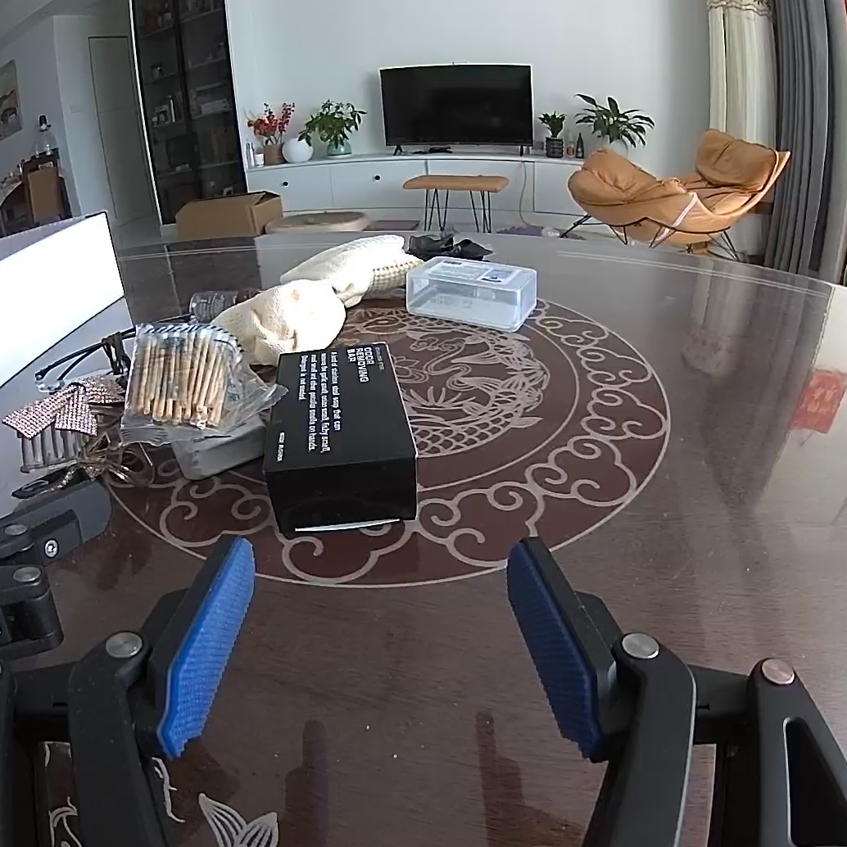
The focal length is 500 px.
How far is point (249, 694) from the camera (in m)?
0.141
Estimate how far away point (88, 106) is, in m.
3.492
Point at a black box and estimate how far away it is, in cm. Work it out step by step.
Pixel: (342, 428)
Edges: (264, 445), (411, 429)
Size in the image = √((411 − 264)² + (445 − 429)²) = 148 px
Physical size ≈ 5.6 cm
Distance = focal length × physical size ÷ size in the image = 500 × 5.6 ÷ 148 = 18.9 cm
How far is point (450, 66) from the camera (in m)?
2.373
